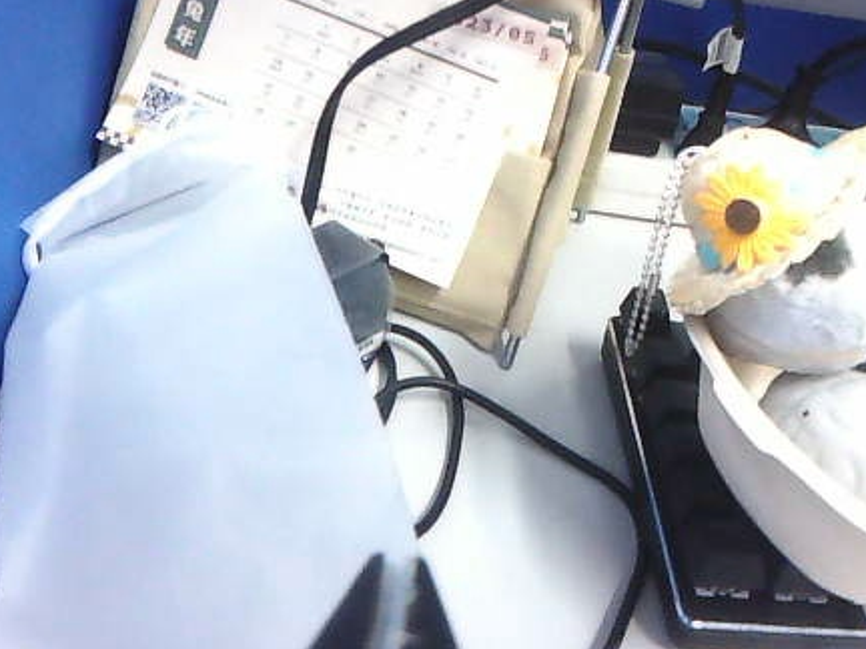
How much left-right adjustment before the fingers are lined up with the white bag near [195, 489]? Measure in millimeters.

60 mm to the left.

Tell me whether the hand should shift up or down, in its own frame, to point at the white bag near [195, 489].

Down.

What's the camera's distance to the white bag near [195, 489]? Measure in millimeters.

215 mm.

